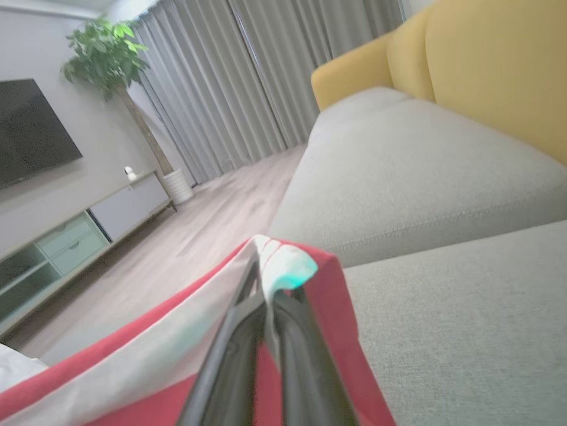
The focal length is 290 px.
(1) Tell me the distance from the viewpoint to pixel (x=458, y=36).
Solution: 877 mm
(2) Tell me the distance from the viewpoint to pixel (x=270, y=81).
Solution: 3448 mm
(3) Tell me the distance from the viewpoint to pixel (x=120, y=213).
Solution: 2395 mm
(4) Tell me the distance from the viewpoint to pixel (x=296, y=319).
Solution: 72 mm
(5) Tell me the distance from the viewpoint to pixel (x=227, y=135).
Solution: 3788 mm
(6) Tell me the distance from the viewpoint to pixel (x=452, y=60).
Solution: 963 mm
